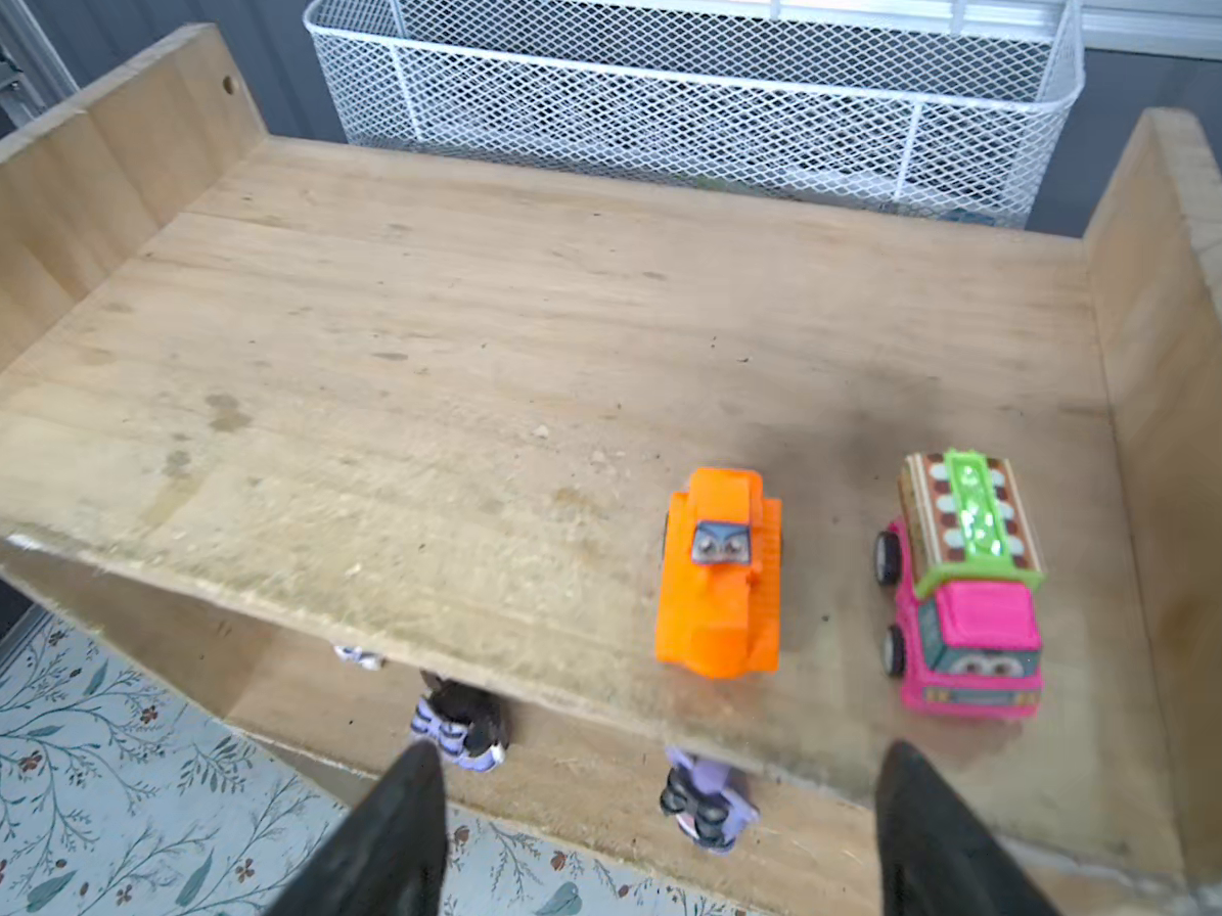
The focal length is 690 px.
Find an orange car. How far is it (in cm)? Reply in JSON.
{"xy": [719, 573], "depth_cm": 15.8}
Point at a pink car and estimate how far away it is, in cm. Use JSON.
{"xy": [964, 596], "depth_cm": 14.5}
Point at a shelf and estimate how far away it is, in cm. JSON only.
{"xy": [407, 381], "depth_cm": 23.4}
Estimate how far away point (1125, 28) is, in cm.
34.6
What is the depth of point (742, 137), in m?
0.332
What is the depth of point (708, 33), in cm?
40.6
